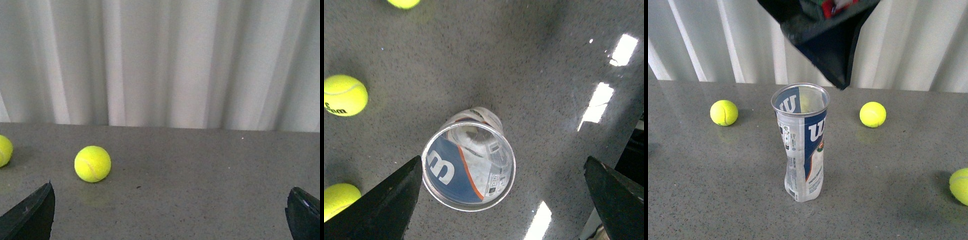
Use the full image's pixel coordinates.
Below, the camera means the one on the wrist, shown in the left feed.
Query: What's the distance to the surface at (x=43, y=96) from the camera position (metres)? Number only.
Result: 0.690
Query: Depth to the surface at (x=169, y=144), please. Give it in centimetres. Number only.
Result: 64.2
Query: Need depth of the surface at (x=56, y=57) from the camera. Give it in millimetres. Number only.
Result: 605
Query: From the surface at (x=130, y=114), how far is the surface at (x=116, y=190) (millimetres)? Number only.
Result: 250
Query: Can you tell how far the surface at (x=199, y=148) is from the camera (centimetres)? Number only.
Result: 63.5
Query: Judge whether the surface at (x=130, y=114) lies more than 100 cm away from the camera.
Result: Nope.
